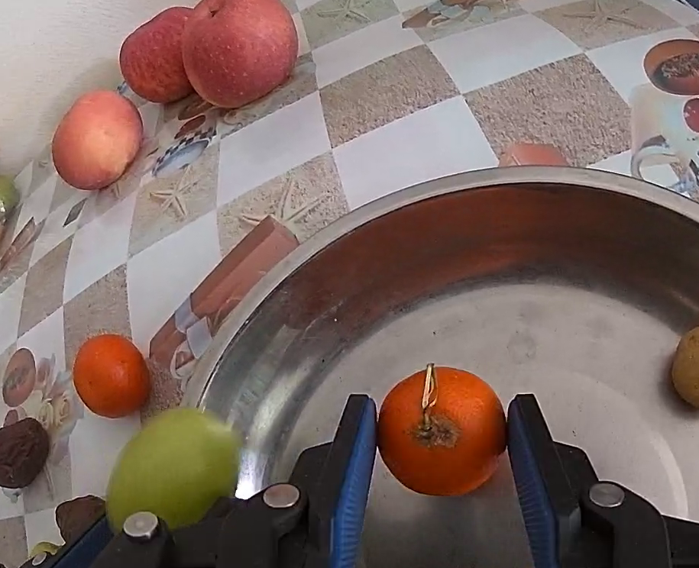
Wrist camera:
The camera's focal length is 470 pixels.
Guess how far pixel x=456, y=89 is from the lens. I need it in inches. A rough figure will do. Around 8 in.
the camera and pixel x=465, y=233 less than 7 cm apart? Nope.
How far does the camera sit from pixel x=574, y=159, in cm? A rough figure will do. Around 17 cm.
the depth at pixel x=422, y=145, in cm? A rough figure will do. Around 20 cm.
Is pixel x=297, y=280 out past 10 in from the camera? Nope.
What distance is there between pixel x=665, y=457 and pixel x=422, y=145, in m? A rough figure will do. Around 0.16 m.
